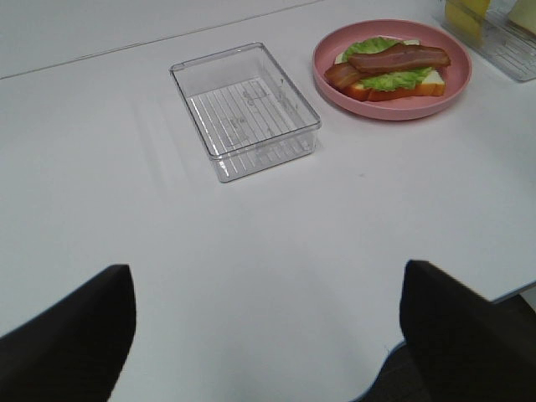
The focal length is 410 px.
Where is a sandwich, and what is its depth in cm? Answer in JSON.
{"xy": [380, 69], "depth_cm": 54.3}
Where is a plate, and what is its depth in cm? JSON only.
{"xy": [410, 108], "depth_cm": 50.0}
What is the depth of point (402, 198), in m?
0.45
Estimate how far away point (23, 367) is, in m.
0.07
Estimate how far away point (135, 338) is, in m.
0.36
